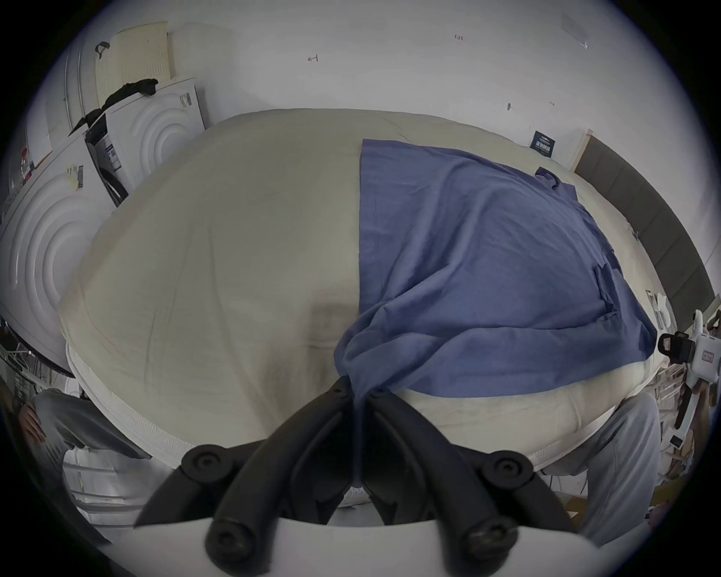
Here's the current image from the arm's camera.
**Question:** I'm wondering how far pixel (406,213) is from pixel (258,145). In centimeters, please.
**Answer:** Close to 42.4 centimeters.

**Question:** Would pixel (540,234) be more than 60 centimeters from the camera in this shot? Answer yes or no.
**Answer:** no

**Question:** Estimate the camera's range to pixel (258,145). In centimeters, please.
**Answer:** Pixel (258,145) sits about 39.9 centimeters away.

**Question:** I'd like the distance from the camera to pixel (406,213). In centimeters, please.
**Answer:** Around 24.5 centimeters.

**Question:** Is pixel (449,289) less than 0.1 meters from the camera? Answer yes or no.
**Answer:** no

